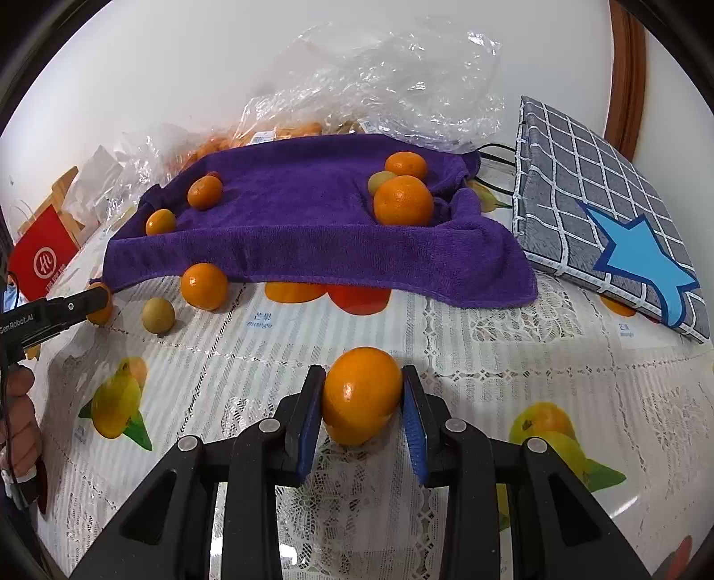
How far from the spot at <197, 278> is the tablecloth @ <535, 357>? (in inches) Return JSON.
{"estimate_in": 8.0}
Which is the more faraway one, the spot at <486, 212> or the tablecloth @ <535, 357>? Return JSON.
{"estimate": "spot at <486, 212>"}
the depth at the spot at <319, 353>? (in inches) Return JSON.
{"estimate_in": 5.6}
What's the additional depth of the spot at <319, 115> compared with the spot at <197, 278>? (in inches) Return JSON.
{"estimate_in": 7.8}
Is the spot at <407, 154> nearer than 7 inches to the camera or not? Return JSON.
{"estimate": false}
How far is the spot at <346, 199> located from the spot at <397, 187>? (in inches) Return JSON.
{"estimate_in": 2.7}
